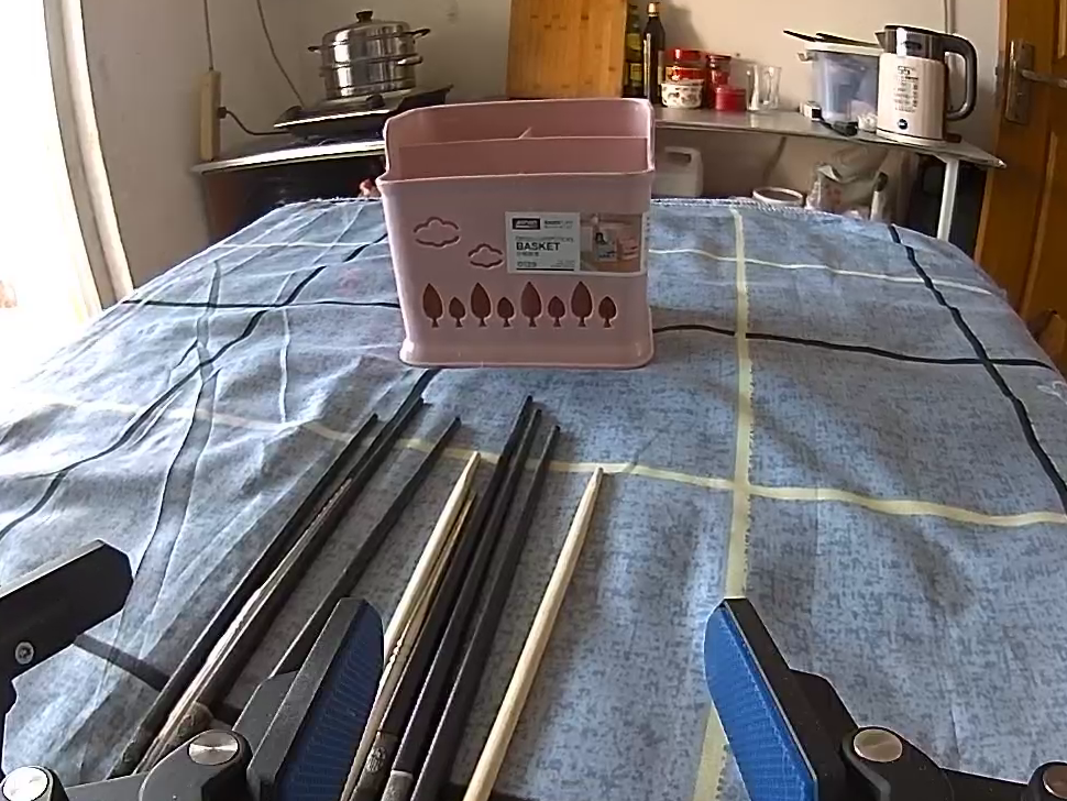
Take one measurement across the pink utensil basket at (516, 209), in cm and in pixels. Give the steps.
Physical size ≈ 13.7 cm
Edge pixels: (388, 233), (645, 233)
Size in pixels = 645 - 388 = 257 px
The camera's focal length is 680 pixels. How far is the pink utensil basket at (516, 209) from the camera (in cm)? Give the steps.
Distance = focal length × physical size / size in pixels = 680 × 13.7 / 257 = 36.2 cm
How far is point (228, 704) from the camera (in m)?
0.195
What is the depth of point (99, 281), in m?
1.352
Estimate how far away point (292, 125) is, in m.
1.366
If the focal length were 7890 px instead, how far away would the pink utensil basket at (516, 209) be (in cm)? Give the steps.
Distance = focal length × physical size / size in pixels = 7890 × 13.7 / 257 = 420.6 cm
